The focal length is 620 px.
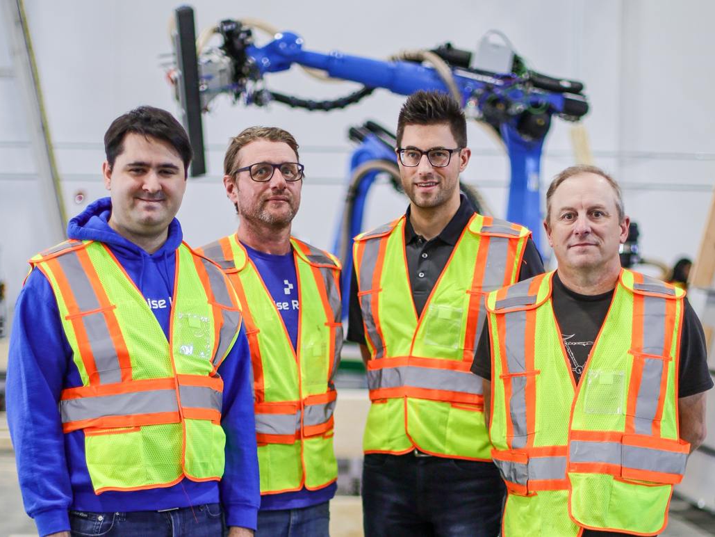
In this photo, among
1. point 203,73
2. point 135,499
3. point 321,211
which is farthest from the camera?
point 321,211

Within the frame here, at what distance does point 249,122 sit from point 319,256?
925 centimetres

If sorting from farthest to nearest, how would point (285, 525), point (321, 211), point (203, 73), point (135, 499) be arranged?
point (321, 211)
point (203, 73)
point (285, 525)
point (135, 499)

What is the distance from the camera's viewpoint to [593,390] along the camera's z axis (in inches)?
69.6

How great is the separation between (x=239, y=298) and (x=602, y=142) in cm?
1125

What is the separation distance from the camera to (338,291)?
94.1 inches

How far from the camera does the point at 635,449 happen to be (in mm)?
1720

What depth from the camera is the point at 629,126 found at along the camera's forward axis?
11.8 meters

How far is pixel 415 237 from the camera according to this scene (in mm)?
2280

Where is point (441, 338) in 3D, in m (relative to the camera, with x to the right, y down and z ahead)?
(0.29, 0.24, 2.13)

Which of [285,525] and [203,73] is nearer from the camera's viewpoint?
[285,525]

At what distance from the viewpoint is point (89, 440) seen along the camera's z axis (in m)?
1.51

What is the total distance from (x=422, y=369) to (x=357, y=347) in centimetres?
418

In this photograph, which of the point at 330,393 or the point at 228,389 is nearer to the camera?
the point at 228,389

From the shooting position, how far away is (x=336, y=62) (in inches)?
184

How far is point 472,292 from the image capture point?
2147 mm

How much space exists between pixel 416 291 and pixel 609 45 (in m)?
11.5

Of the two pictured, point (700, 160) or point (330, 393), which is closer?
point (330, 393)

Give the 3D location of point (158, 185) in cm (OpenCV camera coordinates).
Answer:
(-53, -22, 165)

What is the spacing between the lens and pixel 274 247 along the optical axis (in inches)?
89.8

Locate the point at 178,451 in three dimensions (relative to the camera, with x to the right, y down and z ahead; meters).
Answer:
(-0.46, 0.47, 1.59)

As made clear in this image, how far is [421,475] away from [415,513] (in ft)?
0.43

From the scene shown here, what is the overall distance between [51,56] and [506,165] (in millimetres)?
8284
